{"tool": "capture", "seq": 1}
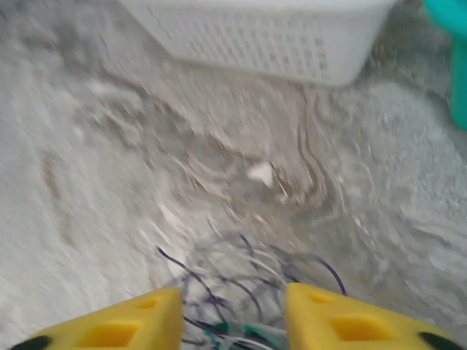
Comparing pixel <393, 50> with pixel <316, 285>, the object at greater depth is pixel <393, 50>.
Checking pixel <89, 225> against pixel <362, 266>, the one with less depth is pixel <362, 266>.
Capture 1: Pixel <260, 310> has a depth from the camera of 19.8 centimeters.
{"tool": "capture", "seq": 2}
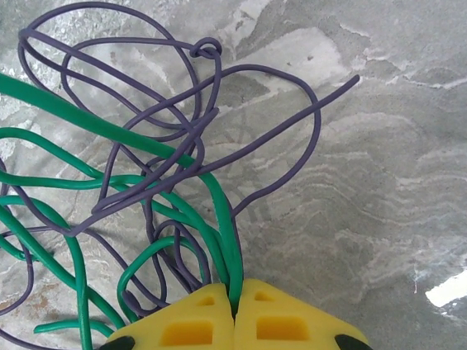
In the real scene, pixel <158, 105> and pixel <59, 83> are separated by 4.8 centimeters, point to point.
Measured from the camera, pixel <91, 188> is 12.1 centimeters away.
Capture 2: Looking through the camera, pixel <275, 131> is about 10.2 centimeters away.
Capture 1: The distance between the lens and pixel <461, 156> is 21.8 centimeters.
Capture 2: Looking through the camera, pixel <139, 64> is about 11.8 centimeters away.
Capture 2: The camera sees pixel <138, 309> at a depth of 11.6 centimeters.
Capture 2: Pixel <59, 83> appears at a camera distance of 12.8 centimeters.
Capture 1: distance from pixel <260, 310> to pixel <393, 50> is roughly 24.3 centimeters
